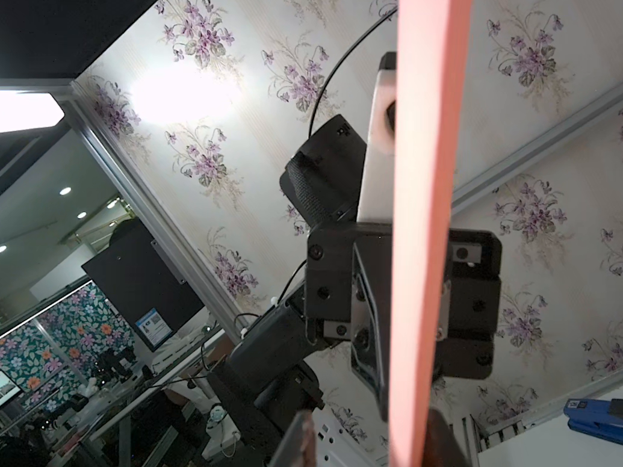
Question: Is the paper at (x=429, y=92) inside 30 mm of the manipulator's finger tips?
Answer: no

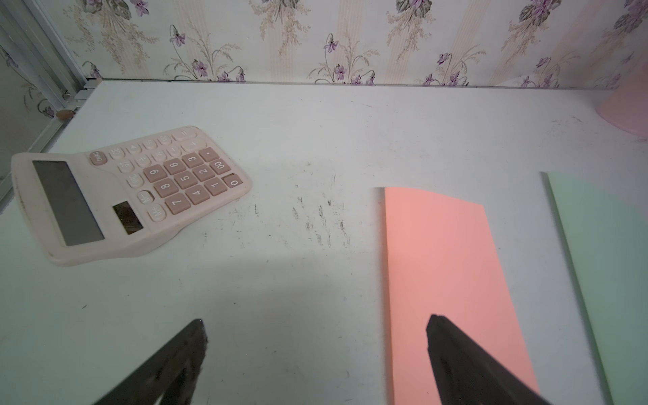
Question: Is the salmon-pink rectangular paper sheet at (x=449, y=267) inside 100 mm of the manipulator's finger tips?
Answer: no

